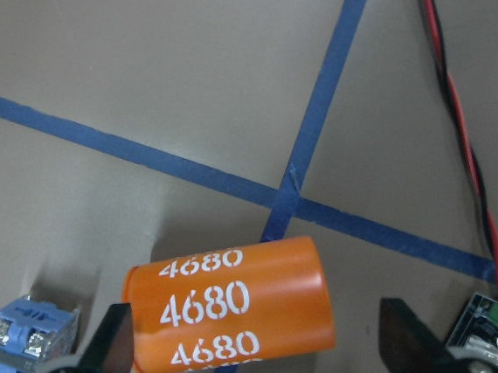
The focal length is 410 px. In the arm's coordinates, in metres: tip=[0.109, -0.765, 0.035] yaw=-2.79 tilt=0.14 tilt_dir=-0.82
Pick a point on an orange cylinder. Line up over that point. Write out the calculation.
Orange cylinder: at (231, 307)
Spot straight below the gripper: (252, 310)
Offset right in the picture ≈ -0.008 m
Offset up in the picture ≈ 0.004 m
Picture right, in the arm's axes = (cos(yaw), sin(yaw)) = (cos(-2.79), sin(-2.79)) = (-0.939, -0.344)
Picture up, in the arm's axes = (-sin(yaw), cos(yaw)) = (0.344, -0.939)
Move = offset right × picture right + offset up × picture up = -0.008 × (-0.939, -0.344) + 0.004 × (0.344, -0.939) = (0.009, -0.001) m
Goal = tip + move = (0.109, -0.765) + (0.009, -0.001) = (0.118, -0.766) m
Length of the move = √(0.009² + (-0.001)²) = 0.009 m
Lined up before moving (within 0.02 m)? 0.009 < 0.02, so yes
